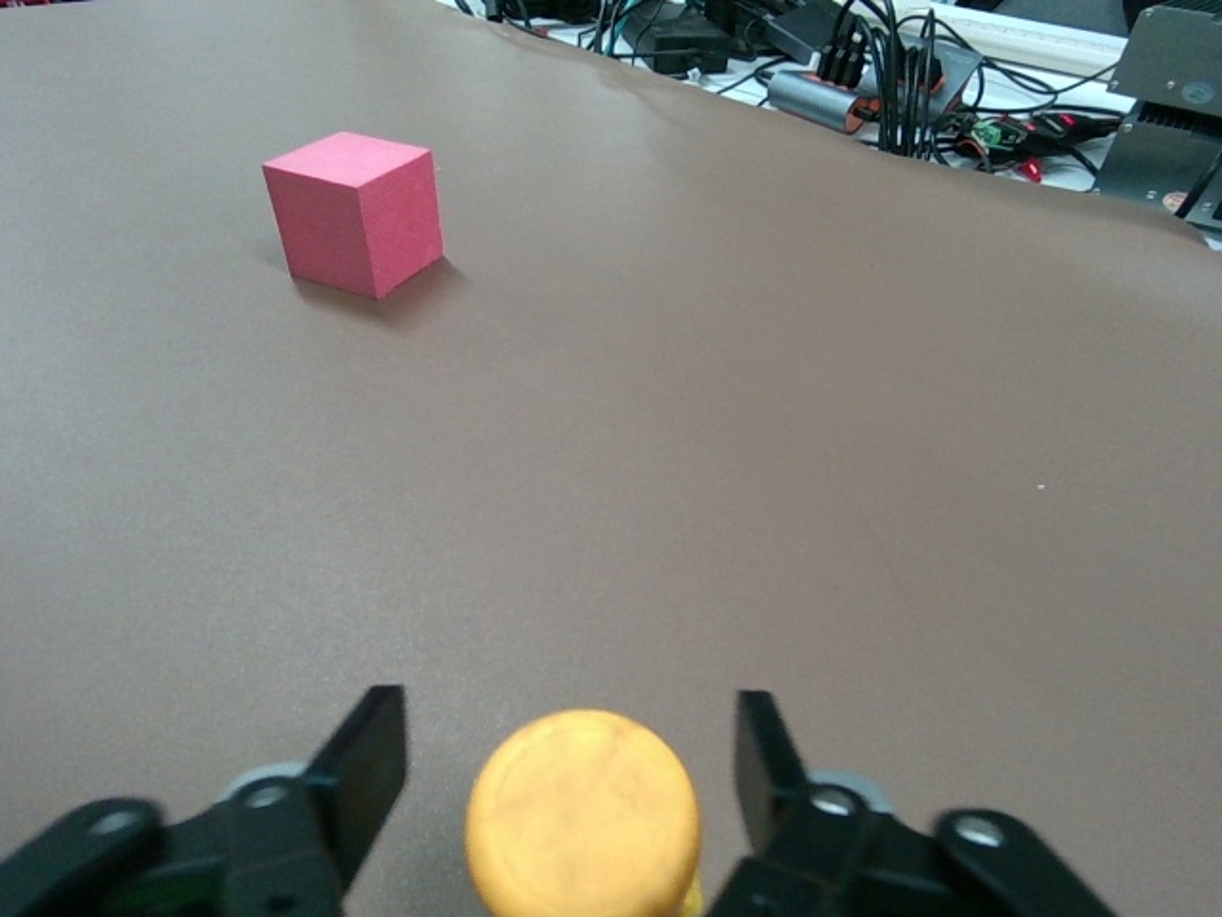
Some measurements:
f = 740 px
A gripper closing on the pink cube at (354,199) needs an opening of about 82 millimeters.
